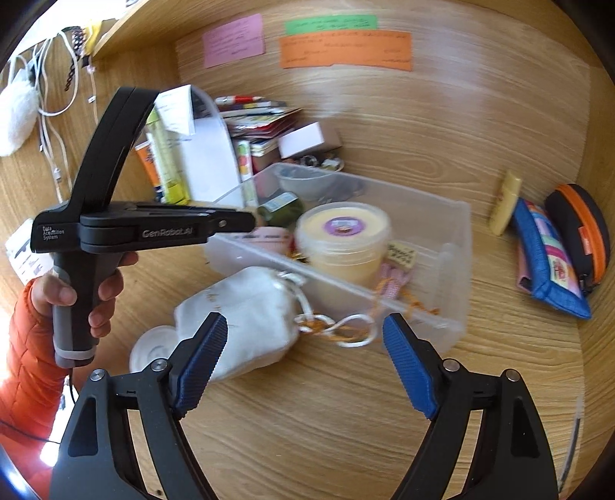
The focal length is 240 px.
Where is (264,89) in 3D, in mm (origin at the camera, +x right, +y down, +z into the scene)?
(-70, -296, 345)

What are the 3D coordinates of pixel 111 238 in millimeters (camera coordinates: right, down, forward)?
(-97, -8, 90)

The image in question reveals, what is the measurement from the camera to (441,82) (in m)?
0.223

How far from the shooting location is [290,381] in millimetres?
173

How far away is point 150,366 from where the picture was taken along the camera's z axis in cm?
6.6

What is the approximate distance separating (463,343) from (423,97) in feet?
1.051

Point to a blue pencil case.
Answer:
(546, 258)

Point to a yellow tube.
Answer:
(506,204)

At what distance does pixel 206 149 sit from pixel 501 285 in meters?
0.461

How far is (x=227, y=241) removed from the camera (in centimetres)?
19.5

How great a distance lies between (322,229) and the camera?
6.56 inches

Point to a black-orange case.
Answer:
(584, 231)

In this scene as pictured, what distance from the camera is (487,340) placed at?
17.1 cm

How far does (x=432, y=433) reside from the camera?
4.2 centimetres

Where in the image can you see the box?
(454, 239)

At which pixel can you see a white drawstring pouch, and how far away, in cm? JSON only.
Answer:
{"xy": [246, 315], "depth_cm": 15.1}

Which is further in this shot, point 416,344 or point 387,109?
point 387,109

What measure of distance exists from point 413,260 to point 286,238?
0.414 feet

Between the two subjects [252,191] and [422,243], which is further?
[252,191]

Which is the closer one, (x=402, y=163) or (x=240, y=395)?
(x=240, y=395)

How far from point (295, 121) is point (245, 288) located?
0.315 m

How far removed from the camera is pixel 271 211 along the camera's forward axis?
0.926 feet
